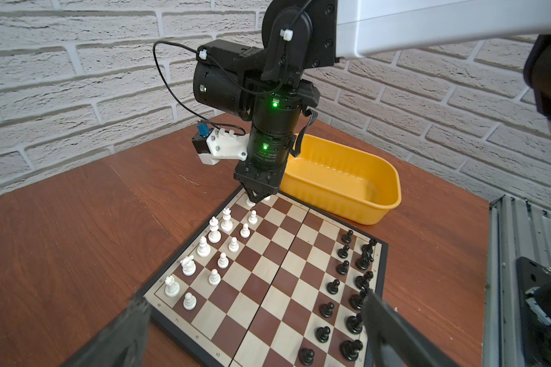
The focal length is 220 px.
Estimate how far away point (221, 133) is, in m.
0.33
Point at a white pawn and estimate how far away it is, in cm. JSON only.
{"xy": [214, 278], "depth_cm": 30.2}
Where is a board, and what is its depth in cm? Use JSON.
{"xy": [255, 317], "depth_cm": 28.1}
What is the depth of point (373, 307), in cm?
8.5
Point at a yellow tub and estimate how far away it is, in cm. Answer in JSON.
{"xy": [337, 177], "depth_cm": 52.6}
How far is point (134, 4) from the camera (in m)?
0.42
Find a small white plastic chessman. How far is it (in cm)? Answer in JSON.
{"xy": [171, 289], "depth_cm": 28.4}
